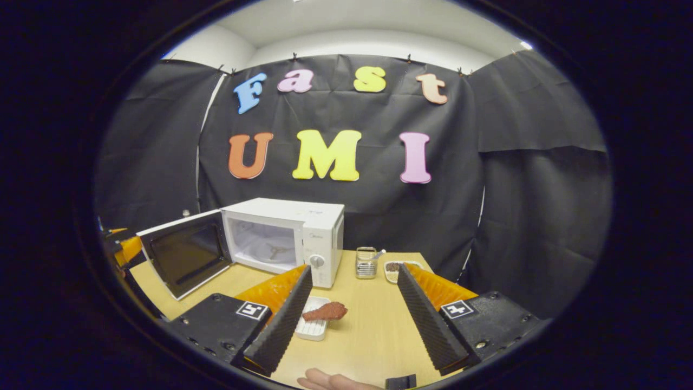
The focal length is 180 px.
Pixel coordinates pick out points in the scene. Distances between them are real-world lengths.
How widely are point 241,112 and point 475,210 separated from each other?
1.63 meters

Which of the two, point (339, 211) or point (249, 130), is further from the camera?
point (249, 130)

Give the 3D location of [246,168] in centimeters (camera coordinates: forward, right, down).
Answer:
(90.5, -61.7, -19.8)

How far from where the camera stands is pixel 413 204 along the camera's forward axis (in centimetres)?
87.4

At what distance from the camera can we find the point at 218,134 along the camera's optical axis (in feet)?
2.88

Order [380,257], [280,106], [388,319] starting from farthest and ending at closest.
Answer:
[280,106] > [380,257] > [388,319]

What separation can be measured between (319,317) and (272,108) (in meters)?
1.16

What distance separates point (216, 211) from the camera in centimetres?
47.9

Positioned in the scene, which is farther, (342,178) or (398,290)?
(342,178)

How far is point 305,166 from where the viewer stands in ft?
3.00

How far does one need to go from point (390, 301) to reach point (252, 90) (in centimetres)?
151.6

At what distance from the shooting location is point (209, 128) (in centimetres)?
85.7

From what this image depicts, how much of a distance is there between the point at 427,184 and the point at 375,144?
14.47 inches

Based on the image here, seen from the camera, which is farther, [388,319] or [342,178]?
[342,178]

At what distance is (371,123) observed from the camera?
0.87m

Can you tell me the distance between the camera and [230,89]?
0.85 m

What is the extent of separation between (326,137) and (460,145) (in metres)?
0.77

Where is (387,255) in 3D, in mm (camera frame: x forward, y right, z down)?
(773, 188, 312)

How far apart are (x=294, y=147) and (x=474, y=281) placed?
1.36 meters

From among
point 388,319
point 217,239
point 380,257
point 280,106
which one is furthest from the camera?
point 280,106

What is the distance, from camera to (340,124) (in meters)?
0.89

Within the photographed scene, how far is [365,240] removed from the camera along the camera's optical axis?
0.93 m

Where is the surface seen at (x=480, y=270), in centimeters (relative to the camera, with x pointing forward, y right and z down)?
(67.1, 73.1, 45.7)
